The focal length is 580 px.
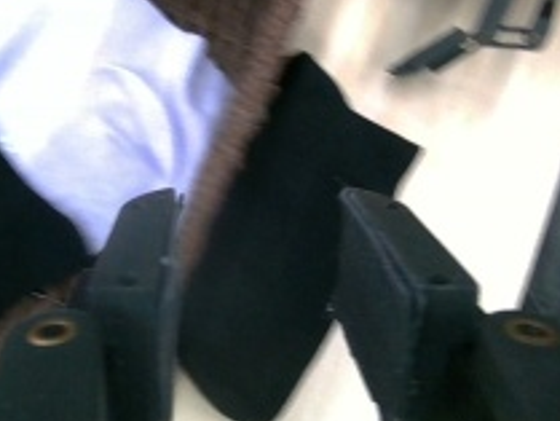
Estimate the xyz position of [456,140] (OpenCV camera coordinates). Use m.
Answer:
(0.093, -0.038, 0.326)

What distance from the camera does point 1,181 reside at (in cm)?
24.3

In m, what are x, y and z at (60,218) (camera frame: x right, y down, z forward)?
(-0.097, 0.004, 0.246)

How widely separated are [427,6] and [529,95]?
0.075 metres

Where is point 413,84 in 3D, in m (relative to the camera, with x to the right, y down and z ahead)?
(0.071, -0.068, 0.324)

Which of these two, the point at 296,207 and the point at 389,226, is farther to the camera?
the point at 296,207

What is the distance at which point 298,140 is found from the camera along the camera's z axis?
0.968ft

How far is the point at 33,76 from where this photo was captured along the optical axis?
0.824ft

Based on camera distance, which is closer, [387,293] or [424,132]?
[387,293]

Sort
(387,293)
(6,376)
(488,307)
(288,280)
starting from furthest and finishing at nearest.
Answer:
(488,307) > (288,280) > (387,293) > (6,376)

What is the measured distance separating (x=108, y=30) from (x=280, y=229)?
12.5 cm

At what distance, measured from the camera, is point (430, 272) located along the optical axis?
0.257ft

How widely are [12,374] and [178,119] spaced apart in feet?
0.648

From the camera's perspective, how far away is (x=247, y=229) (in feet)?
0.935

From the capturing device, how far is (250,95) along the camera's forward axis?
6.82 inches

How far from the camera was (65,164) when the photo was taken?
0.808ft

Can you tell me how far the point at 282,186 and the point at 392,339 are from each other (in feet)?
0.699

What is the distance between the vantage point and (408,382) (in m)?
0.079

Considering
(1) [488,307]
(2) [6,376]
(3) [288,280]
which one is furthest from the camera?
(1) [488,307]

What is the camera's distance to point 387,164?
1.014 ft

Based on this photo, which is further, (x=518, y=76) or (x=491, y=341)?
(x=518, y=76)

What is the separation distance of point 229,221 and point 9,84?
0.120 metres
